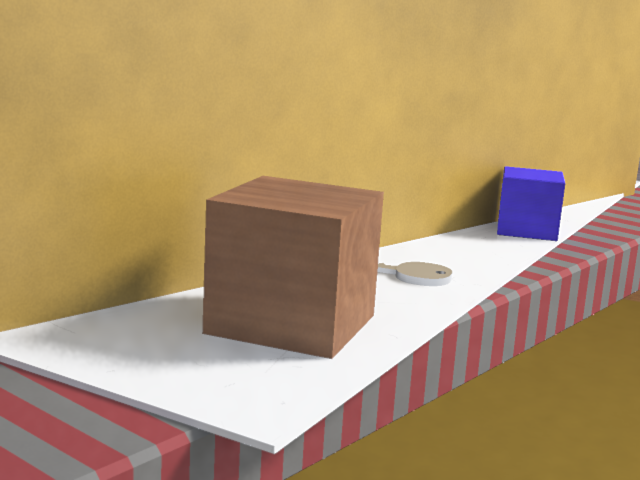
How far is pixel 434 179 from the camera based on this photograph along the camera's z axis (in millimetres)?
406

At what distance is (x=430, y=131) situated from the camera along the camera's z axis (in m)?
0.40

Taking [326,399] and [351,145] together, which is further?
[351,145]

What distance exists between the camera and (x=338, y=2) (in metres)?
0.34

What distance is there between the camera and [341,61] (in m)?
0.35

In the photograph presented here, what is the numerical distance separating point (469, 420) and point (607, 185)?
1901 mm

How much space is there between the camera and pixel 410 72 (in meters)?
0.38

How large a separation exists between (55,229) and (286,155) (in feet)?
0.30

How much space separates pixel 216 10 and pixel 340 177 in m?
0.09

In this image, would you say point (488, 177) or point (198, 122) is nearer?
point (198, 122)

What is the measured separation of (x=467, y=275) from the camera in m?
0.36

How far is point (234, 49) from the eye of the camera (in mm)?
314

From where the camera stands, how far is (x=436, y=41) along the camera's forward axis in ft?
1.26

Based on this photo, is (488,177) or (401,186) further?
(488,177)

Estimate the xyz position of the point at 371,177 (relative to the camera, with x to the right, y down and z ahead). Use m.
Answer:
(0.020, -0.025, 0.377)

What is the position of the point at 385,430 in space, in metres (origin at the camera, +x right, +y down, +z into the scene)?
(0.156, 0.453, 2.262)

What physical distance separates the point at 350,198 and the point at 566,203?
232 millimetres
